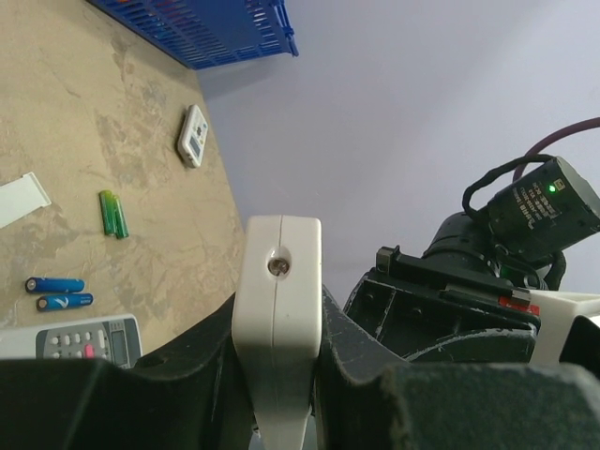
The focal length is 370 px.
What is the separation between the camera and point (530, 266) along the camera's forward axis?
281mm

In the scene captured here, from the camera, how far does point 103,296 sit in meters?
0.317

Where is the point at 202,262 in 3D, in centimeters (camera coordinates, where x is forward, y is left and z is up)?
(53.7, 15.1, -5.0)

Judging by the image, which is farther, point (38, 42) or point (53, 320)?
point (38, 42)

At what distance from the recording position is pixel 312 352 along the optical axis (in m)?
0.081

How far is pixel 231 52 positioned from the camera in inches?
25.15

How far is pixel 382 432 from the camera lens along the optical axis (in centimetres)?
3.7

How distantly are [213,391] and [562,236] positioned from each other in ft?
0.833

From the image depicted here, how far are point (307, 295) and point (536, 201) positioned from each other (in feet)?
0.726

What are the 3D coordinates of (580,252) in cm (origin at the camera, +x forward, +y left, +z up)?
(72.3, -55.0, -4.9)

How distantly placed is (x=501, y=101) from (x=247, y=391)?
30.78 inches

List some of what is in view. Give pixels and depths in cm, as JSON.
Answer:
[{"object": "white cover strip", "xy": [22, 199], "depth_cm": 26.0}, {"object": "slim white remote control", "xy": [277, 300], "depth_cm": 8.1}]

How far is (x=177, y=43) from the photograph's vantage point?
563 mm

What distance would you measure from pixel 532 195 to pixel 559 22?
65.2 cm

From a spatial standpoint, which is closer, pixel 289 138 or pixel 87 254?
pixel 87 254

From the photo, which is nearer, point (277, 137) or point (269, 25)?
point (269, 25)

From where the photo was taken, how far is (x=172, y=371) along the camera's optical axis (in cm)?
6.2

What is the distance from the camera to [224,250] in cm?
63.7
